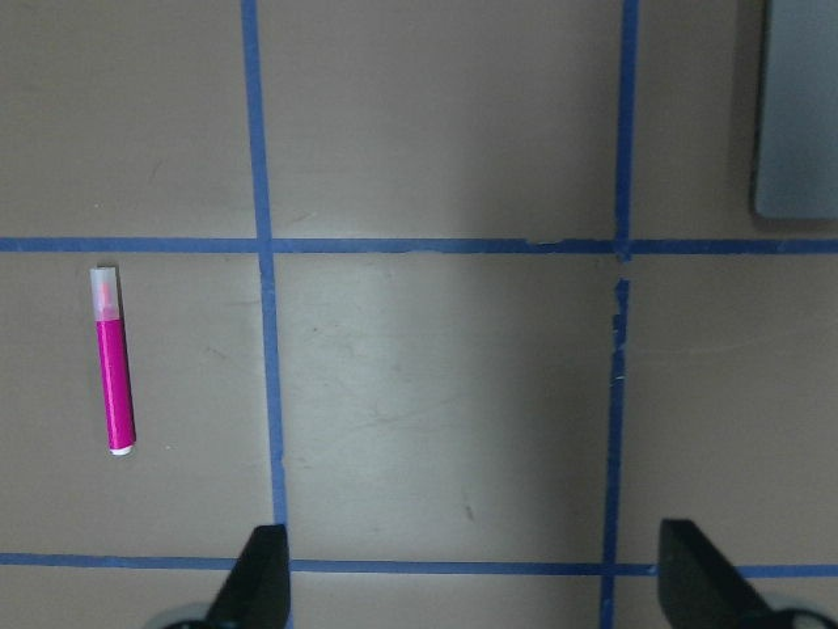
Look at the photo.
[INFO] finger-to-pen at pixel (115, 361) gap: 13.6 inches.
